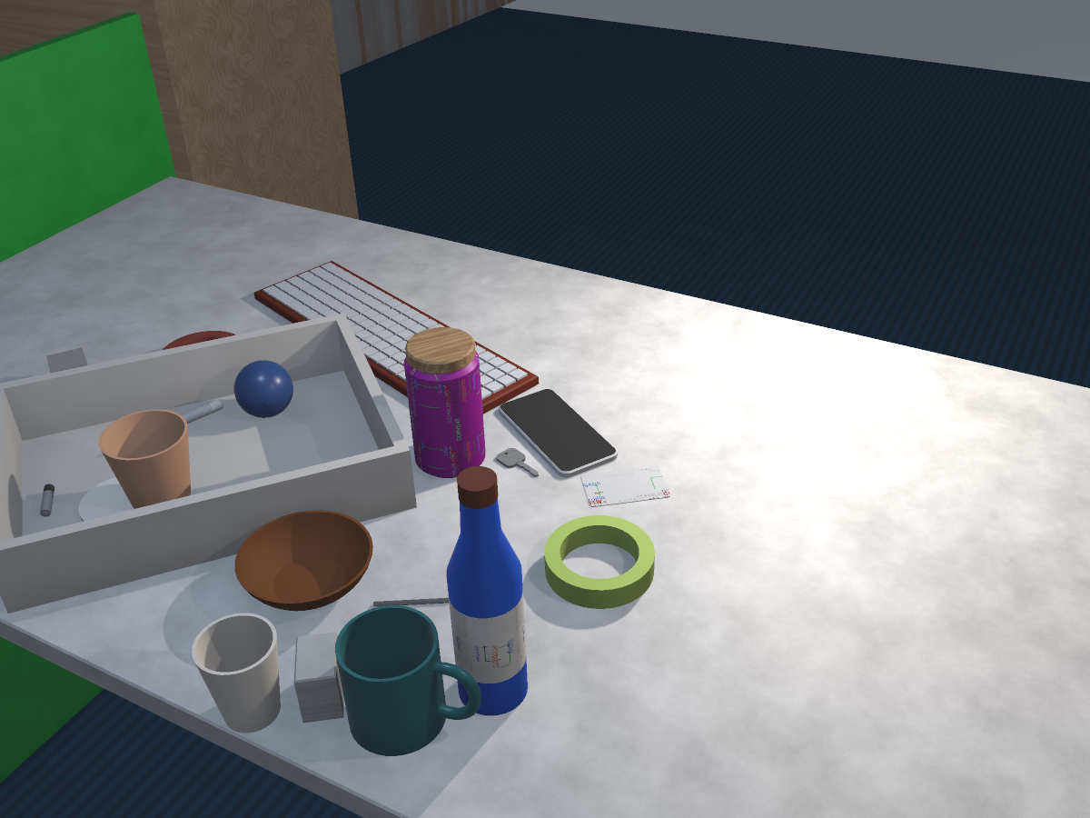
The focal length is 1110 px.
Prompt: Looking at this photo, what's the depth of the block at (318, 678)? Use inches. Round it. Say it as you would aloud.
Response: Thirty-six inches.

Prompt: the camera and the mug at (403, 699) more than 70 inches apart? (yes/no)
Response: No.

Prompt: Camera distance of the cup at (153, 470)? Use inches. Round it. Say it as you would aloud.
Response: Forty-four inches.

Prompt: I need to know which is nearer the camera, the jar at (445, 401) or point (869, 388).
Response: The jar at (445, 401).

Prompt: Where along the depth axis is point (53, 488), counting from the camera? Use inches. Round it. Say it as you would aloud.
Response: Forty-seven inches.

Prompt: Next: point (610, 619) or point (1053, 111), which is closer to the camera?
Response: Point (610, 619).

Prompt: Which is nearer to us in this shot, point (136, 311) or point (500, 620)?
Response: Point (500, 620).

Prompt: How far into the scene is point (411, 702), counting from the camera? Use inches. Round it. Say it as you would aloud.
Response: Thirty-four inches.

